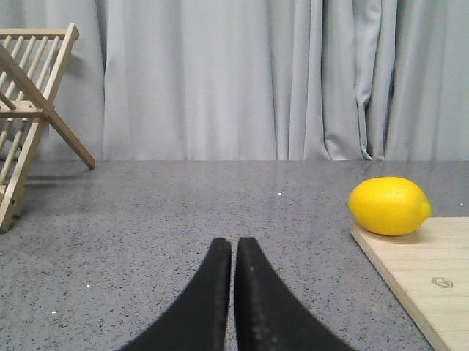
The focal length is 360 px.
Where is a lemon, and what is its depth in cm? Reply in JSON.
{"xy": [388, 205], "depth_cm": 39.6}
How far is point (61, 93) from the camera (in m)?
0.749
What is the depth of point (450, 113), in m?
0.806
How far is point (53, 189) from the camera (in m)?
0.632
